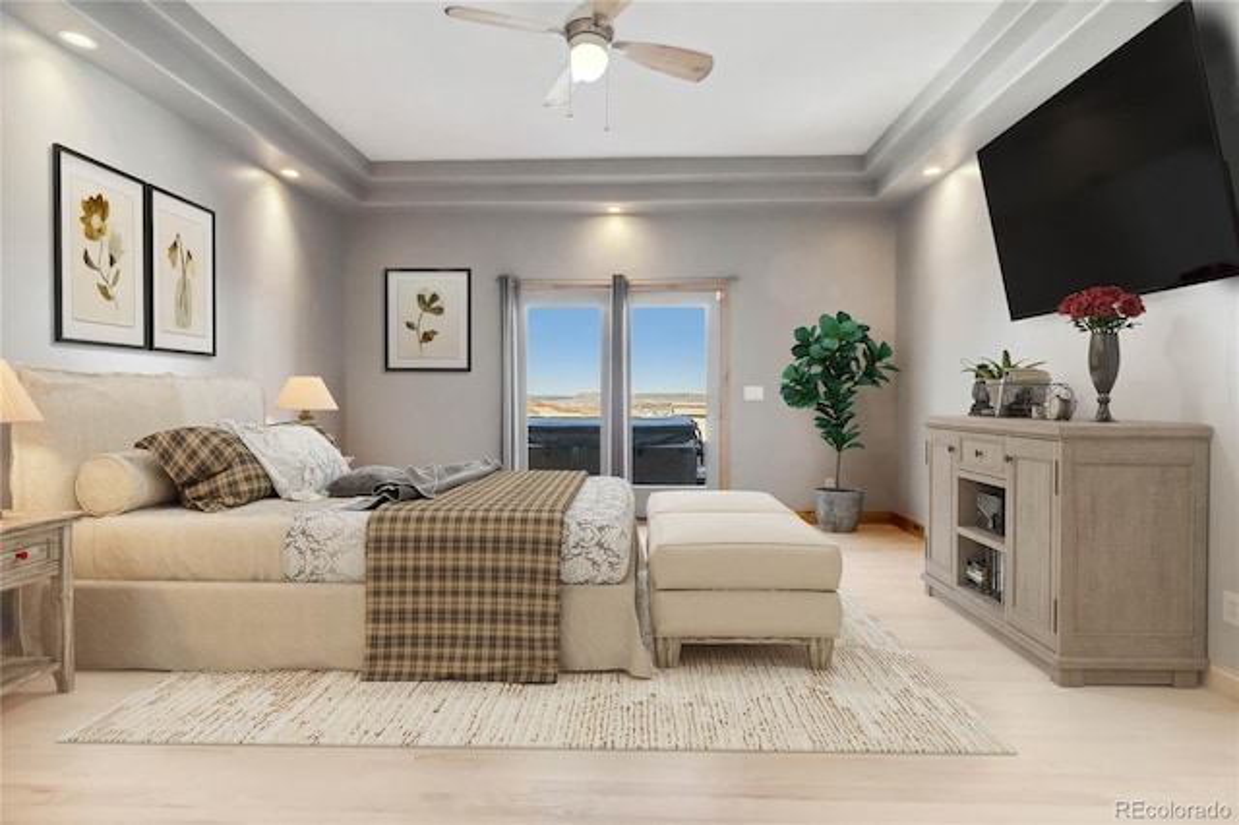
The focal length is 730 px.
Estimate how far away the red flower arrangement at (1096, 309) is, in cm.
282.2
